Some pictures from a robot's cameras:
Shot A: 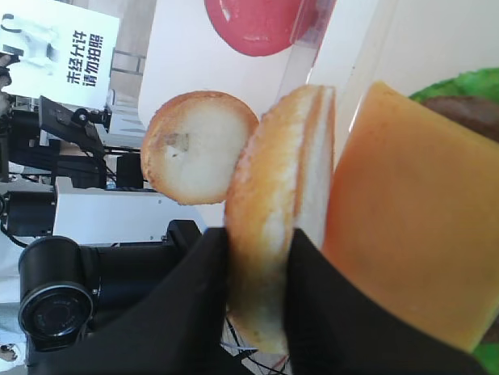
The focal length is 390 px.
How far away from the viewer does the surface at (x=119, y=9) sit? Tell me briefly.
About 3277 mm from the camera.
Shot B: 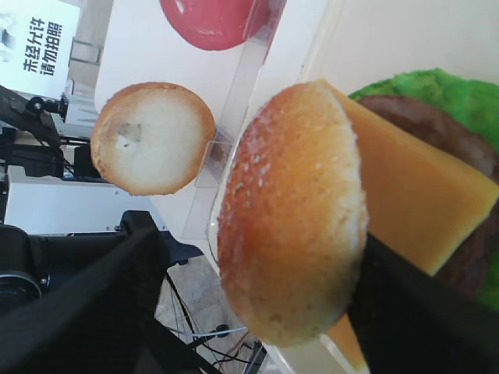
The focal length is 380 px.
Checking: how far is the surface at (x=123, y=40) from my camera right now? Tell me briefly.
551 mm, roughly.
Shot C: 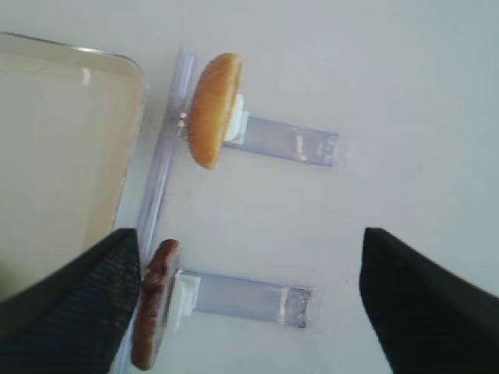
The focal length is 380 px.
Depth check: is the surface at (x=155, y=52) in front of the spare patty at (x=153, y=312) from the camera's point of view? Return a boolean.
False
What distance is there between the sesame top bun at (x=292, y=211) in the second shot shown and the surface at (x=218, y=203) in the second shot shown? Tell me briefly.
They're about 190 mm apart.
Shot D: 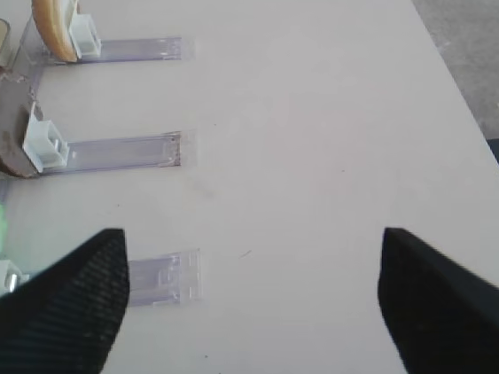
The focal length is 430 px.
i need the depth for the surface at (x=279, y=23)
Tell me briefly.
Roughly 514 mm from the viewpoint.
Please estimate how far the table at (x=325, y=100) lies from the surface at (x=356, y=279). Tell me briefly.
My estimate is 192 mm.
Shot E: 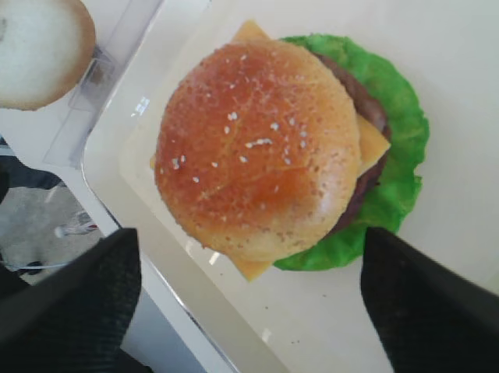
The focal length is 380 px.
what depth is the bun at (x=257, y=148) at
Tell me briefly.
It's roughly 122 mm from the lens.
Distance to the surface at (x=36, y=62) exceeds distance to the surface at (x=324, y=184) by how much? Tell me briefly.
by 137 mm
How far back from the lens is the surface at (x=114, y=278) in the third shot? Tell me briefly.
About 101 mm from the camera.
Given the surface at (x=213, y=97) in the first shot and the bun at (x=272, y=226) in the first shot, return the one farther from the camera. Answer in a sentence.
It would be the surface at (x=213, y=97) in the first shot.
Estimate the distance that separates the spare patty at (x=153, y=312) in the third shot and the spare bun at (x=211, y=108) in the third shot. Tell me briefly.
141 mm or so.
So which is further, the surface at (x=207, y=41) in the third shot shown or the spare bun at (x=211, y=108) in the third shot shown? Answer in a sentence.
It would be the surface at (x=207, y=41) in the third shot shown.
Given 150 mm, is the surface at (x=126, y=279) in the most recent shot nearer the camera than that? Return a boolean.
True
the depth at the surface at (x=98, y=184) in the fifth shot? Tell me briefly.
264 mm.
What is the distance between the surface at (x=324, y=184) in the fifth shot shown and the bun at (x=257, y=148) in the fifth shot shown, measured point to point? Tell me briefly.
It's about 24 mm.
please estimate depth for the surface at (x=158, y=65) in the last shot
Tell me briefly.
It's 254 mm away.
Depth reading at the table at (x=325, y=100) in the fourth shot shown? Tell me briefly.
About 441 mm.
